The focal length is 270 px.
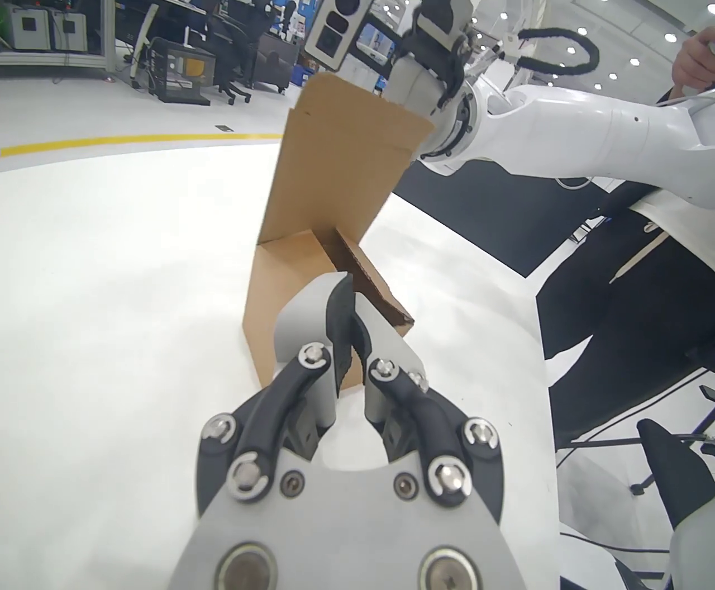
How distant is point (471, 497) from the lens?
59 mm

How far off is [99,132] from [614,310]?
2467 millimetres

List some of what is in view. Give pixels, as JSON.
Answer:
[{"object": "carton", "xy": [335, 166]}]

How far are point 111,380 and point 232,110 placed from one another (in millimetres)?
3244

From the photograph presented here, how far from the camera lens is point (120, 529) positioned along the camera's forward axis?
0.383ft

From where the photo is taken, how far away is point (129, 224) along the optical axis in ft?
0.826

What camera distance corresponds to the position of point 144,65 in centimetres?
204.5

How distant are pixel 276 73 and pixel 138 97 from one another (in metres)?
2.342

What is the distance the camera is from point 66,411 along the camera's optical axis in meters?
0.140

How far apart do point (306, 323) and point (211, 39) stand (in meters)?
3.588

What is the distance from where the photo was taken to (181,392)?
17.3 centimetres

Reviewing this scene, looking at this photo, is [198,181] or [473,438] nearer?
[473,438]

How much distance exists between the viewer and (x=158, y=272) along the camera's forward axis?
0.753 ft

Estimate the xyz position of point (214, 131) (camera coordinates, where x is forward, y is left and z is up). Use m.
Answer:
(2.069, 1.077, 1.336)

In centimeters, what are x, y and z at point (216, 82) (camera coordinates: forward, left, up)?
(276.0, 144.1, 233.9)

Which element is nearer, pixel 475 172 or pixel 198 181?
pixel 198 181

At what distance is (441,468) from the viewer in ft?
0.200
